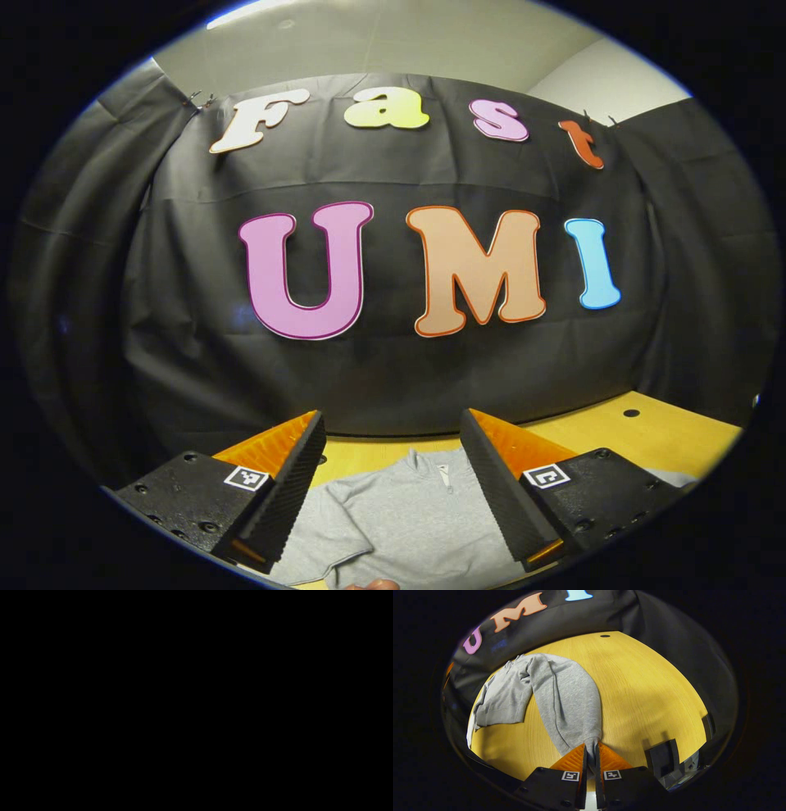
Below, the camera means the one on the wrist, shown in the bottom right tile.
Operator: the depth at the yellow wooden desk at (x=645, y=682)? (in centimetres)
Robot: 19.3 cm
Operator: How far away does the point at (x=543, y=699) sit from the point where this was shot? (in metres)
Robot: 0.204 m
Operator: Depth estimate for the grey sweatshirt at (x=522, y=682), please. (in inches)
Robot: 10.0 in
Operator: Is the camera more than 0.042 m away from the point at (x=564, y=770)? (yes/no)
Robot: yes
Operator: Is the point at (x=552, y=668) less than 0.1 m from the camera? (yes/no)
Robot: no
